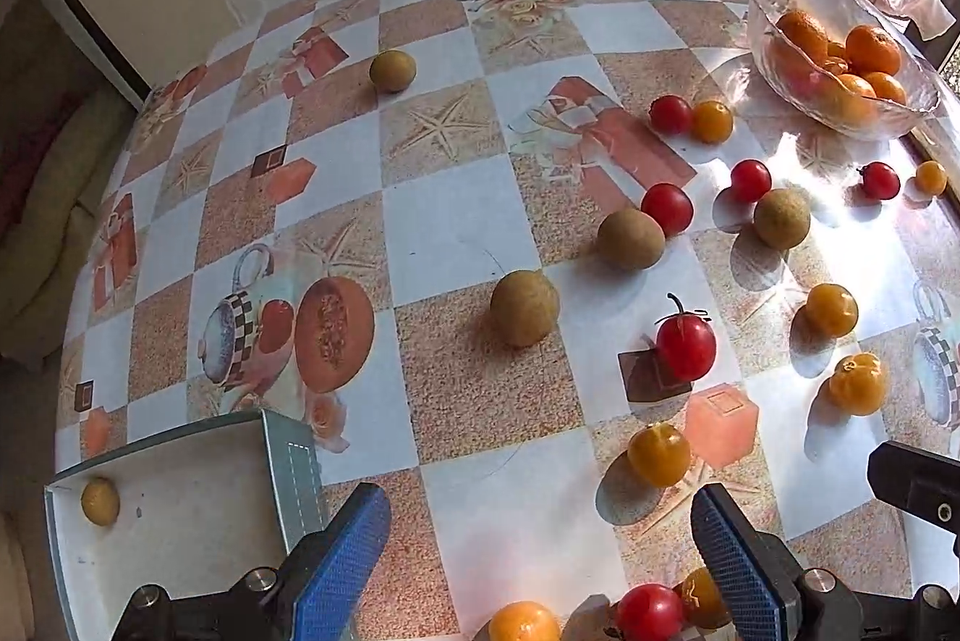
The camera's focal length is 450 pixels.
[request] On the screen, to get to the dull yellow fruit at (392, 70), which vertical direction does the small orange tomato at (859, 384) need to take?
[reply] Up
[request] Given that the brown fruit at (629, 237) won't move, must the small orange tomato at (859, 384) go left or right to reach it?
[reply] Left
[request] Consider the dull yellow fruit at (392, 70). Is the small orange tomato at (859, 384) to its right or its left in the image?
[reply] Right
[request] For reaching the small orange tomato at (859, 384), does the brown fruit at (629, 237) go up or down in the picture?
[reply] Down
